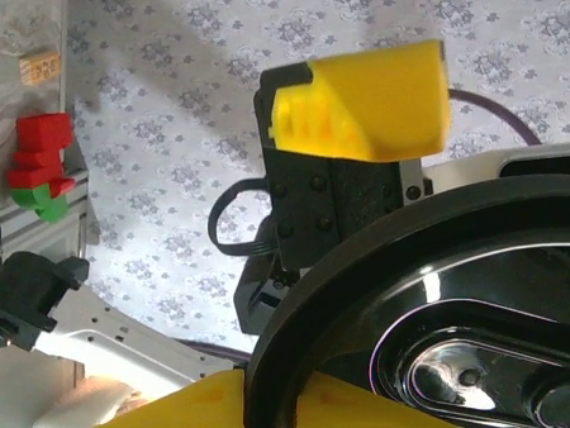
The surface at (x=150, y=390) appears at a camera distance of 47.9 centimeters.
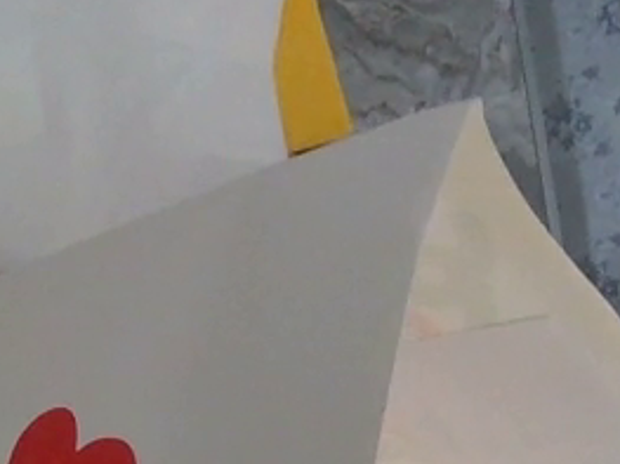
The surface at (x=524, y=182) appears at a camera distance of 59.7 centimeters.
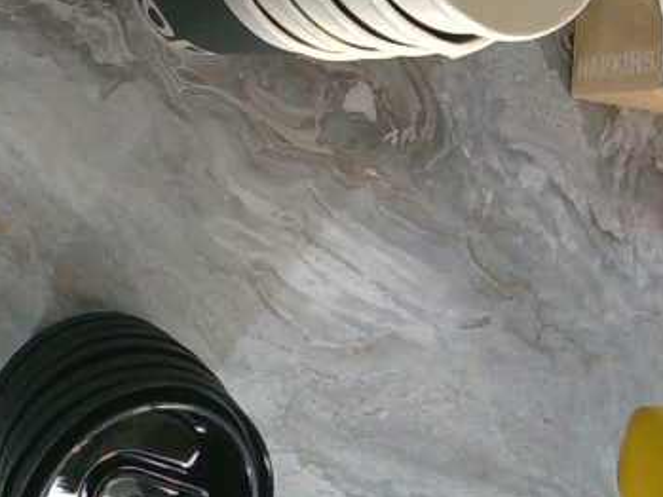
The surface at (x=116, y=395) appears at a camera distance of 23.0 centimeters.
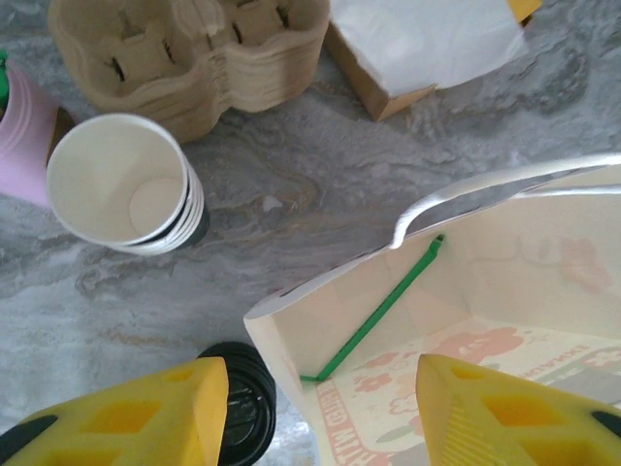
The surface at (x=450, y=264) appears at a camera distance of 44.1 centimeters.
